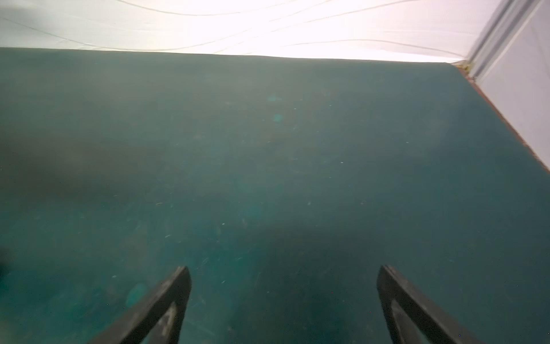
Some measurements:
Question: Next: depth of the surface at (317, 222) minus depth of the surface at (149, 302). In cm, please.
Answer: 11 cm

Question: In this photo, does the surface at (456, 37) lie less than 20 cm from the point the shot was taken from?
Answer: no

Question: Of the two, the surface at (347, 148) and the surface at (223, 220), which is closest to the camera?
Answer: the surface at (223, 220)

